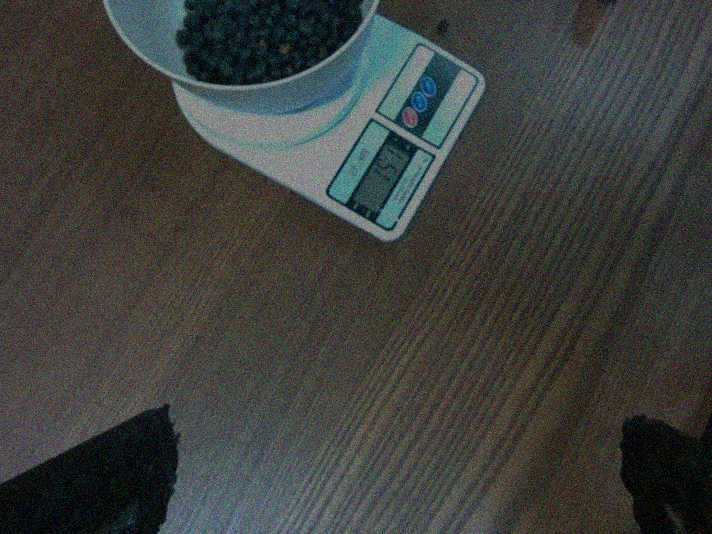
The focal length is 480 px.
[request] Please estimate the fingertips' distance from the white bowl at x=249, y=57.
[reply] Roughly 29.8cm.
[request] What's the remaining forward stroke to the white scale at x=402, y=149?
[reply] Roughly 28.5cm.
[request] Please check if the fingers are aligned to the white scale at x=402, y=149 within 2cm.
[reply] Yep.
